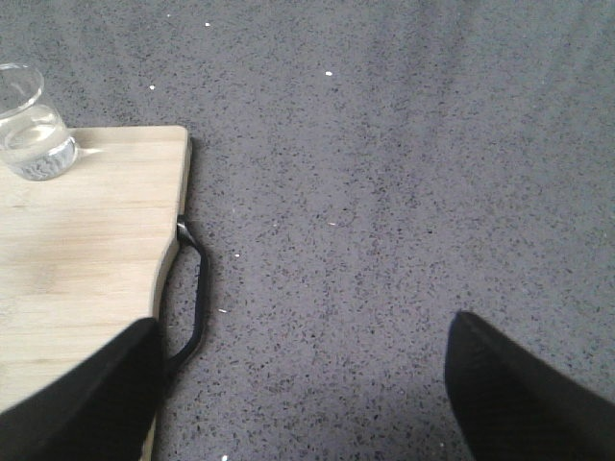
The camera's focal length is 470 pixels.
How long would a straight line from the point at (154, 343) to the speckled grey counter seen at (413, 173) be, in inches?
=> 11.1 in
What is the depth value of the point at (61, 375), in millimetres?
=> 245 mm
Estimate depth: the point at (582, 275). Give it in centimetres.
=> 30.5 cm
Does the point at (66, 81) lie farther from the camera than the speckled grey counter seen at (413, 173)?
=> yes
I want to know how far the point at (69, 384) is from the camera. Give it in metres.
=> 0.083 m
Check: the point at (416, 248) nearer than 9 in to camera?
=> no
